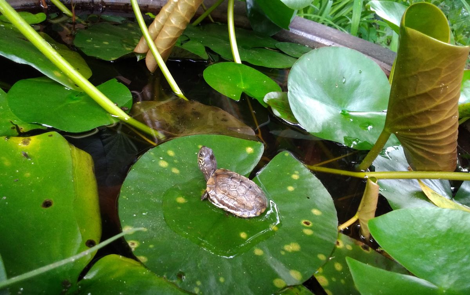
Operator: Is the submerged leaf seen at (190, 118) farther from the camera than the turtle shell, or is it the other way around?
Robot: submerged leaf
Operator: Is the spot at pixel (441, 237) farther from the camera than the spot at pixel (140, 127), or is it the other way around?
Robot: spot at pixel (140, 127)
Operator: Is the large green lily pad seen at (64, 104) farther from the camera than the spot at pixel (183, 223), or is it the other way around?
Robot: large green lily pad seen at (64, 104)
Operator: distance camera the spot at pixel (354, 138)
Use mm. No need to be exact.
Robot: 263
